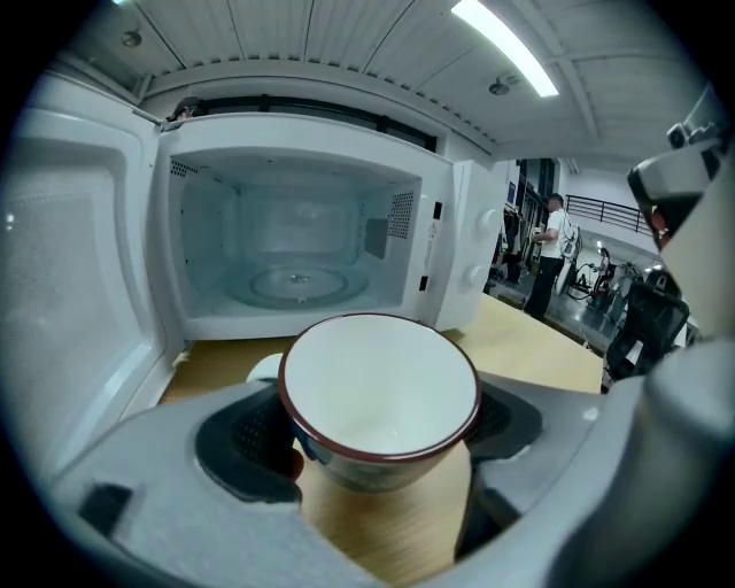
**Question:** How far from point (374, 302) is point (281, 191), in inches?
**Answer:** Approximately 13.6in

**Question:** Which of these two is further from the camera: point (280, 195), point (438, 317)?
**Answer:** Point (280, 195)

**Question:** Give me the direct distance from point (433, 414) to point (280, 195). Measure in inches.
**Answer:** Approximately 18.5in

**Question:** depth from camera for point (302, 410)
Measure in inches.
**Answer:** Approximately 2.4in

